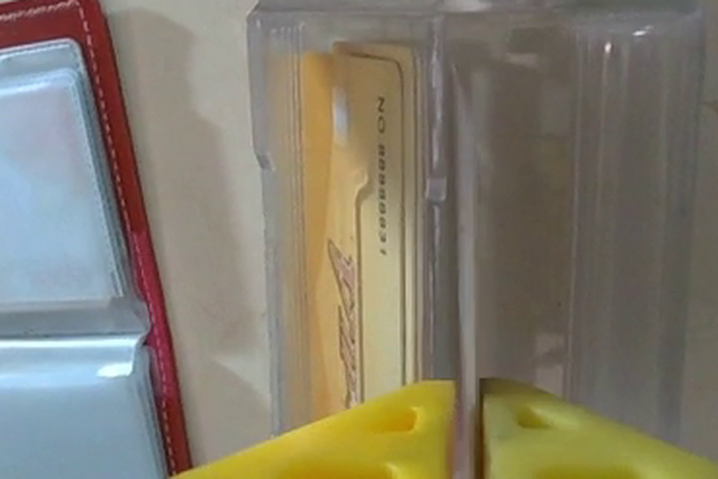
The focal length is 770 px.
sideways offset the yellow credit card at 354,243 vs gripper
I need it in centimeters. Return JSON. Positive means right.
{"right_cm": -2.1}
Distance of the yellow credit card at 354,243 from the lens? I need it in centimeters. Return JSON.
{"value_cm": 14.0}
